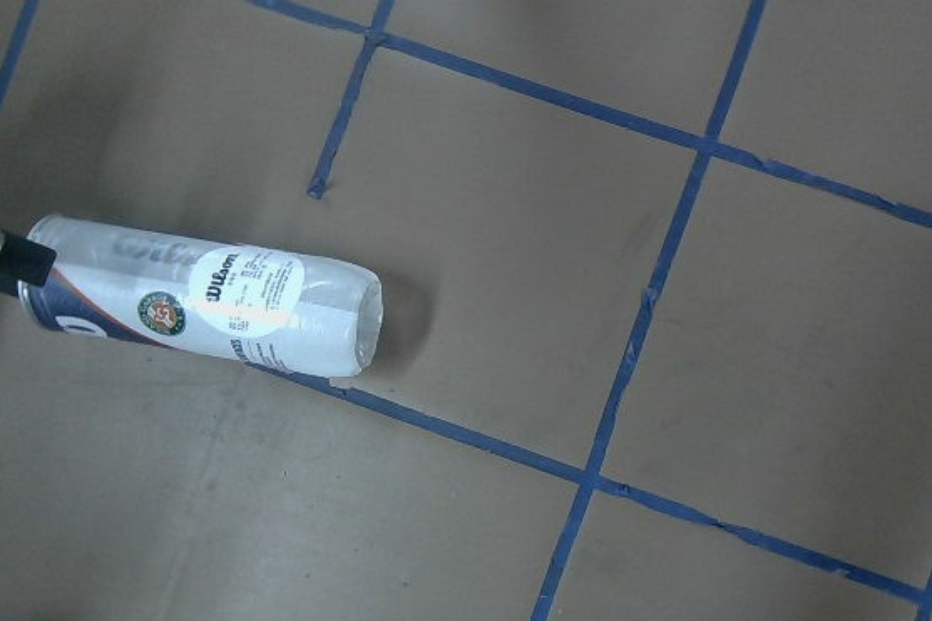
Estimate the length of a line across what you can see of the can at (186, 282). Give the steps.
Real size ≈ 6.9 cm
Edges: (176, 349), (193, 238)
Size in pixels = √((193 − 176)² + (349 − 238)²) = 112 px
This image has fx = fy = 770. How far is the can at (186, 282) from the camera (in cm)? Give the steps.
Distance from the camera = focal length × real size ÷ size in pixels = 770 × 6.9 ÷ 112 = 47.4 cm
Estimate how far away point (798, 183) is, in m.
0.52
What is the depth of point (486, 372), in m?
0.53
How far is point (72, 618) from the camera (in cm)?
53.9
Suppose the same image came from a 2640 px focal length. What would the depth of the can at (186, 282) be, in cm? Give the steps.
Distance from the camera = focal length × real size ÷ size in pixels = 2640 × 6.9 ÷ 112 = 162.6 cm
